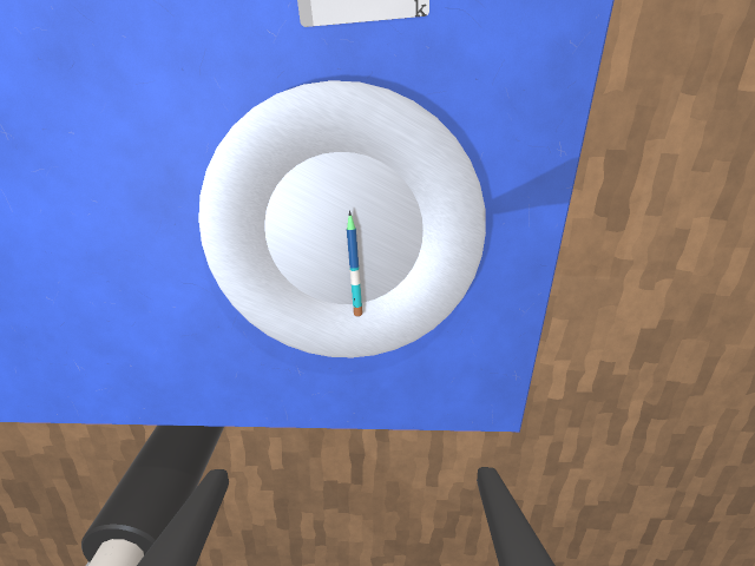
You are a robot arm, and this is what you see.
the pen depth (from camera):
0.336 m
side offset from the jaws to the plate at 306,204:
left 0.049 m
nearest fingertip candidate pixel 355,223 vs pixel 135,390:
pixel 355,223
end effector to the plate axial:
0.225 m
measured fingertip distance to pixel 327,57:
0.268 m
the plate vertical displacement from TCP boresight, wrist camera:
up 0.040 m
